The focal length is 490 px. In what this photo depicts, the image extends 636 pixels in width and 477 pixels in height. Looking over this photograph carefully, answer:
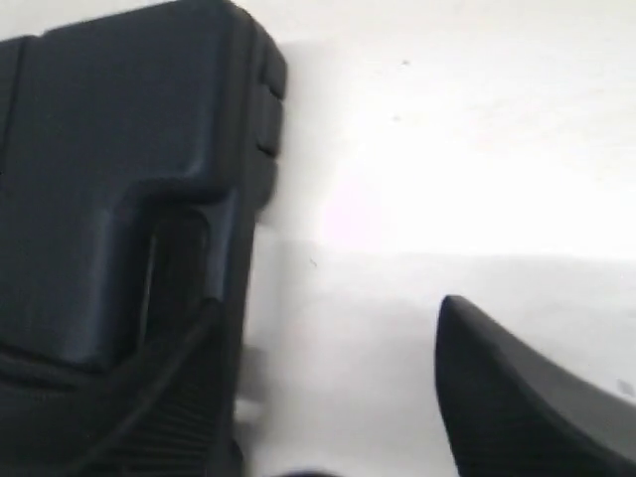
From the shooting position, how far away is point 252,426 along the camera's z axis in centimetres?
22.9

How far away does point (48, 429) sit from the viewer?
0.199 ft

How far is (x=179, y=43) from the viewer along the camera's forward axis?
190 mm

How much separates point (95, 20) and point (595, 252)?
8.85 inches

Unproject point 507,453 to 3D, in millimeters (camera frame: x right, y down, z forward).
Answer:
(31, 39, 82)

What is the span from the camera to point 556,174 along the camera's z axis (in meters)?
0.19

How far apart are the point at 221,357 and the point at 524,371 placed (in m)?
0.07

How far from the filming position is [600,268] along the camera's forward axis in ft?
0.59

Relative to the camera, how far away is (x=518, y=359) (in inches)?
3.38

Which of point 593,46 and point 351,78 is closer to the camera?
point 593,46

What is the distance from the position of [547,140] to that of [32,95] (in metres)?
0.22

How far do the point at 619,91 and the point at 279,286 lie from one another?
159 millimetres

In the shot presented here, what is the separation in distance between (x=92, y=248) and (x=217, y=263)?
0.05 meters

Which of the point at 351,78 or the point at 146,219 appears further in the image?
the point at 351,78

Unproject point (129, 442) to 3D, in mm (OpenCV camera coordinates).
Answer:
(-24, 29, 64)

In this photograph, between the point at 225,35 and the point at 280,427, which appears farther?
the point at 280,427

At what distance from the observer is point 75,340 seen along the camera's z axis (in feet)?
0.62

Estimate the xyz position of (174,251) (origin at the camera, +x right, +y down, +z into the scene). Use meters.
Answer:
(-0.055, 0.013, 0.190)

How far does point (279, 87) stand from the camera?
212 mm

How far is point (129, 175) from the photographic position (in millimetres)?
190

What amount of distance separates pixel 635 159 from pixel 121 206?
19.1cm
